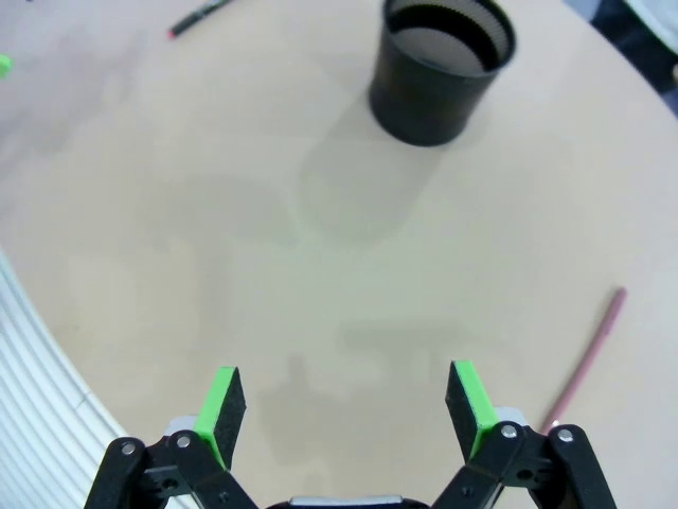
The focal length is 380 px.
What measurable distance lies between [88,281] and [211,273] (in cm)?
11.0

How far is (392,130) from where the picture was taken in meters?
0.273

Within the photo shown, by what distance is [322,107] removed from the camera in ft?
0.922

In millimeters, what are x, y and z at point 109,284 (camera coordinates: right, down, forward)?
(-179, 17, 264)

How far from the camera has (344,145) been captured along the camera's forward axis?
27.7 cm

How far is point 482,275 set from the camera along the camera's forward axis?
26.7 centimetres

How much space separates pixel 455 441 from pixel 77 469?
46.7 centimetres

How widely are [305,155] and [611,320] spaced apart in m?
0.280

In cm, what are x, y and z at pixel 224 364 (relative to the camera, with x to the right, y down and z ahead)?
(-8.2, 7.2, 25.9)

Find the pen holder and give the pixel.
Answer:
(443,66)

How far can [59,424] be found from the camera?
1.235ft

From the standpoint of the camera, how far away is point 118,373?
25.6 centimetres

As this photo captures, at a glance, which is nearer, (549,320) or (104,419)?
(549,320)

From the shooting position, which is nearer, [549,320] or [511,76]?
[549,320]

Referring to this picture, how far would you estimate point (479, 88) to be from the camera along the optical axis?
0.198 m

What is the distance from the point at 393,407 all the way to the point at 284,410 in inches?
3.02

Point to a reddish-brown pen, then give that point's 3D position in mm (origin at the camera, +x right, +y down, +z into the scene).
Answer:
(586,360), at (198, 77, 257)

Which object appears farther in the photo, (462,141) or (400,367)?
(462,141)

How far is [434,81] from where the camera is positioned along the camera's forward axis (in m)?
0.194
